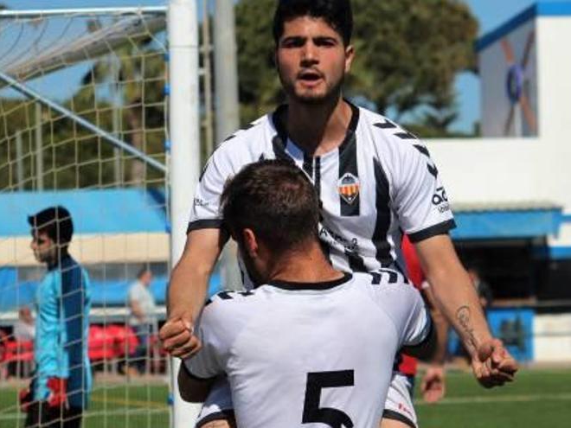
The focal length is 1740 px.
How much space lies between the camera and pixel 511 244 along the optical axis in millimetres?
36811

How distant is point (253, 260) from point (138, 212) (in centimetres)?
721

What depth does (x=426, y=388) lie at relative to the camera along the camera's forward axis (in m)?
7.65

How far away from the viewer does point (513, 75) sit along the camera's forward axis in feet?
132

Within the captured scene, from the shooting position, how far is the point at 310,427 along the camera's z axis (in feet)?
16.0

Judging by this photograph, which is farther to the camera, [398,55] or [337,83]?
[398,55]

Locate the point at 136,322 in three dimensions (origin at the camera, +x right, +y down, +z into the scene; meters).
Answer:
(-1.30, 0.95, 15.24)

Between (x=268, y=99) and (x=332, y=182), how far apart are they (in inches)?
1901

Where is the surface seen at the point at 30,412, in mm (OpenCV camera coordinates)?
(-1597, 1248, 10975)

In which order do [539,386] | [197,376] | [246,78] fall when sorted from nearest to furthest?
[197,376]
[539,386]
[246,78]

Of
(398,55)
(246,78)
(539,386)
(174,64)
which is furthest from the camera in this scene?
(398,55)

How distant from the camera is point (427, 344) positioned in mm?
5437

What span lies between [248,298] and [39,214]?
19.8 ft

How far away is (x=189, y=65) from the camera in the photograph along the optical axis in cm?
836

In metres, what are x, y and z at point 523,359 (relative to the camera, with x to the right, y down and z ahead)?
(4.25, 2.59, 31.01)

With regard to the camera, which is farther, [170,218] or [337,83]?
[170,218]

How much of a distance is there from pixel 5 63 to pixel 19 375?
549 centimetres

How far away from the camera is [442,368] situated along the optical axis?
8017 millimetres

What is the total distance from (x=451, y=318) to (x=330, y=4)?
3.64 ft

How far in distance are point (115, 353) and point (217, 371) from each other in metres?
9.53

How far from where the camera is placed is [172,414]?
8.62 m

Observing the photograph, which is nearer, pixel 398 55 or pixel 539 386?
pixel 539 386

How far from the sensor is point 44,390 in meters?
10.8
